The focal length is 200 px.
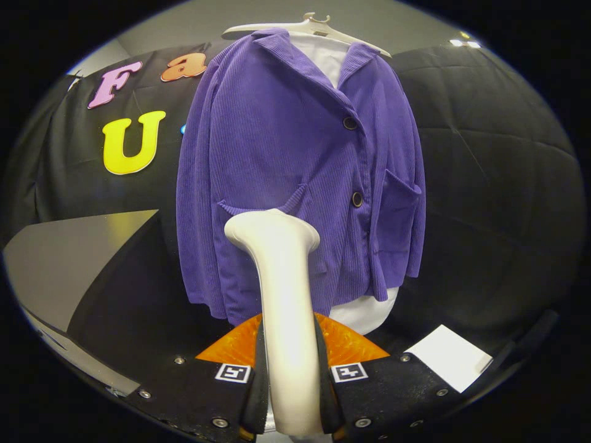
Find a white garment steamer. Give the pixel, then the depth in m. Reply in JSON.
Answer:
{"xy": [285, 307], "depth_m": 0.113}

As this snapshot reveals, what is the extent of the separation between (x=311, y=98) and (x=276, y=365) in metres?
0.325

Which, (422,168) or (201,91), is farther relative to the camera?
(422,168)

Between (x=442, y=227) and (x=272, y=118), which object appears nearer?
(x=272, y=118)

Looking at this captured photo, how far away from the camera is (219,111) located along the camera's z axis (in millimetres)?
210

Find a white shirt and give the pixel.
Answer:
[329,58]

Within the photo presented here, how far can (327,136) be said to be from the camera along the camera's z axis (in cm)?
25.6

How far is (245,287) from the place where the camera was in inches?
10.33

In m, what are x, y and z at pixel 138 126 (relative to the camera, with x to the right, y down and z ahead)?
(-0.670, -0.485, 0.570)

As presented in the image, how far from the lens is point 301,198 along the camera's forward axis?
26.4 cm

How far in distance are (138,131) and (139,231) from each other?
75.4cm

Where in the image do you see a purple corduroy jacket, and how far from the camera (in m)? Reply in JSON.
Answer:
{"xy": [285, 160], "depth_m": 0.253}

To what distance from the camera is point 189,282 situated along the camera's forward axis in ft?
0.994

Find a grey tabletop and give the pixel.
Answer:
(69, 264)

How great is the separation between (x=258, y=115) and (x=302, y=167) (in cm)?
10.1

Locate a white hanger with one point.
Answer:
[316,27]

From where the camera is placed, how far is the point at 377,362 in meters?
0.061

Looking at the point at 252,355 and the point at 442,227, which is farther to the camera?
the point at 442,227

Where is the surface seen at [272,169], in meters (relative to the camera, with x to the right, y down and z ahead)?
(-0.029, -0.077, 0.250)

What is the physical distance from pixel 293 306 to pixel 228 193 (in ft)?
0.585

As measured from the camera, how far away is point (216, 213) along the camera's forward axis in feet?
0.788

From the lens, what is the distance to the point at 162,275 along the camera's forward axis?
265 mm
